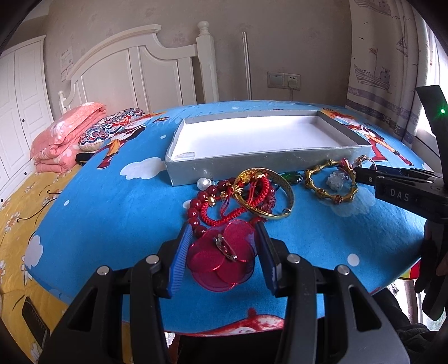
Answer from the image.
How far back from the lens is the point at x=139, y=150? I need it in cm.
In this image, the depth of the point at x=139, y=150 is roughly 29.4 cm.
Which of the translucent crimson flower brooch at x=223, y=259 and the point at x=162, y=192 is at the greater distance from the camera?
Of the pair the translucent crimson flower brooch at x=223, y=259 and the point at x=162, y=192, the one farther out is the point at x=162, y=192.
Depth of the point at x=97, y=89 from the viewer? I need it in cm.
The point at x=97, y=89 has a depth from the camera of 86.4 cm.
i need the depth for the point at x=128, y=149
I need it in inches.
In camera coordinates, the point at x=128, y=149 has a depth of 12.0 in.
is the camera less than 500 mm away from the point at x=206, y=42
no
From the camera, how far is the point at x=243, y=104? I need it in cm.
The camera is separated from the point at x=243, y=104 by 49.7 cm.
